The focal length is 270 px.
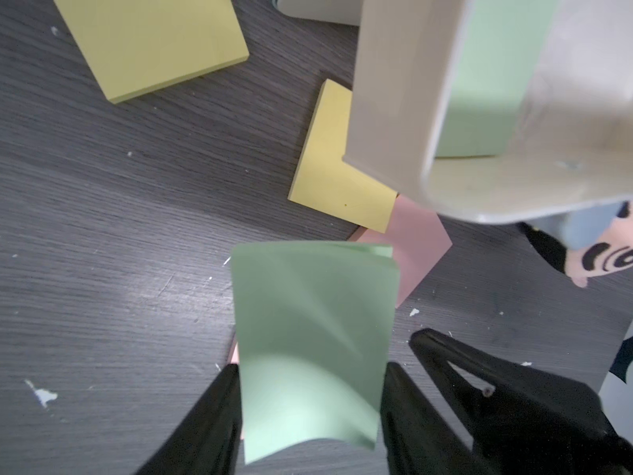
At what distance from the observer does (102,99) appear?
0.13m

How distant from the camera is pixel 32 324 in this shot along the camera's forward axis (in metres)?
0.14

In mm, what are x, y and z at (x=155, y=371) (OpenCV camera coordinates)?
(-108, 83, 175)

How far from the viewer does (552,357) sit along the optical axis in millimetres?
404

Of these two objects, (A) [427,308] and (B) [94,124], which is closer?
(B) [94,124]

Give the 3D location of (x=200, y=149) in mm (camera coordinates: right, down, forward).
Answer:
(-69, -49, 154)

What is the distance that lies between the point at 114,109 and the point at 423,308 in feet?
0.92

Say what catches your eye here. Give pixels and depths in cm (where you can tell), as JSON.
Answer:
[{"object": "open cream drawer", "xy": [393, 103]}, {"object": "dark wood-grain desk", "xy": [84, 246], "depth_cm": 14.2}, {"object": "plush doll", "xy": [627, 242]}]

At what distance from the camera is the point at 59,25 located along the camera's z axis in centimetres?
11.7

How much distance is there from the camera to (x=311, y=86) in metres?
0.17

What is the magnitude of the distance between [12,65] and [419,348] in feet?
0.78

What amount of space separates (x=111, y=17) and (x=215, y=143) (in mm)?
69

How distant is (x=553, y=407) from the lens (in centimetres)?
13.4

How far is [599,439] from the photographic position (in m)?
0.13

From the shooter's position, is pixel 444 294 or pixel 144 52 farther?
pixel 444 294

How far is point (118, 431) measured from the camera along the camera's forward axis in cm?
17.5

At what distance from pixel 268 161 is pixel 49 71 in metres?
0.11

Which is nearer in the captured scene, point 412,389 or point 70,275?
point 412,389
